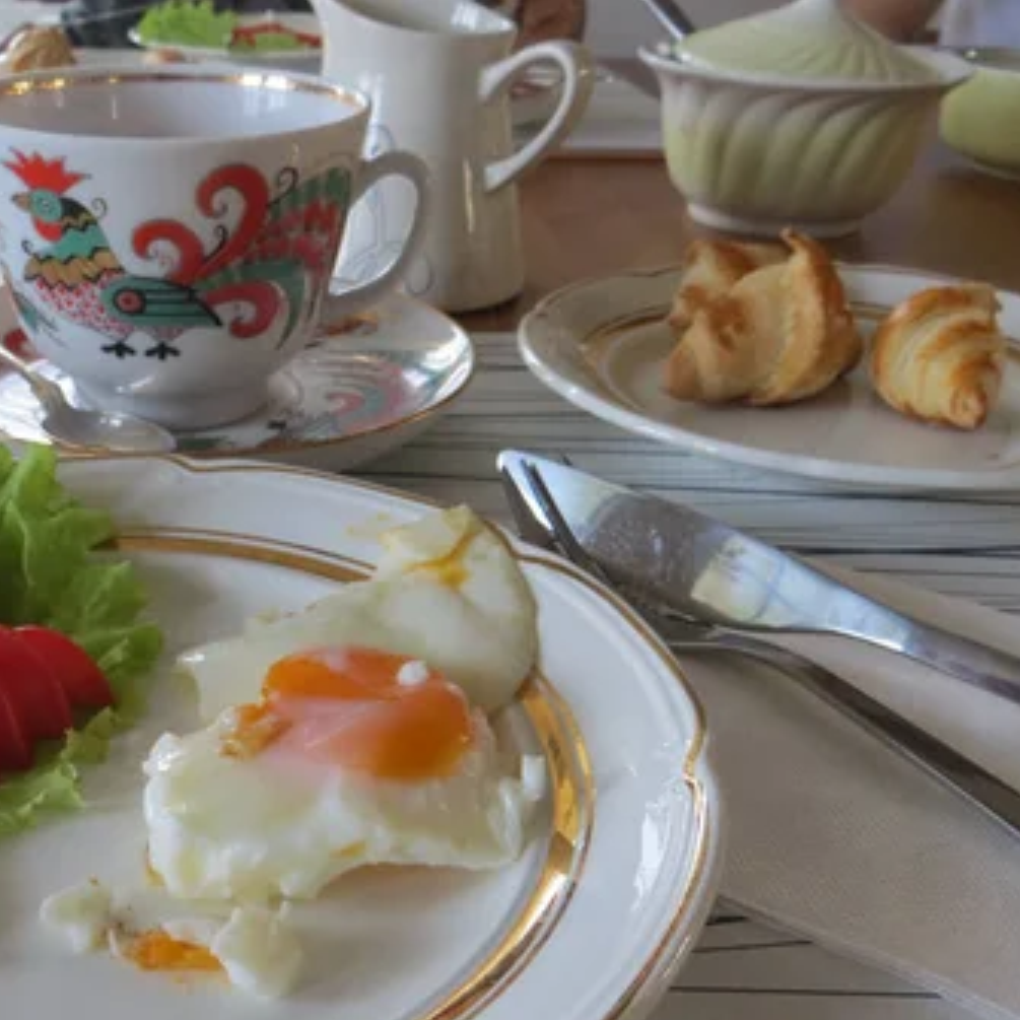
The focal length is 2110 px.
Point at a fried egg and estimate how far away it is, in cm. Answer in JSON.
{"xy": [333, 784], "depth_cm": 40.6}
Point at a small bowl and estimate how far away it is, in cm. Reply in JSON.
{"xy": [793, 141], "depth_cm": 71.4}
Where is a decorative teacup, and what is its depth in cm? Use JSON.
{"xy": [172, 226], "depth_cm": 51.4}
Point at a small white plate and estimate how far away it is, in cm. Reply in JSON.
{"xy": [851, 424], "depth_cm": 57.7}
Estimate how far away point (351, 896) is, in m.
0.399
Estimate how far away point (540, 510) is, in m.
0.508
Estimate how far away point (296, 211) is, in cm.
52.7
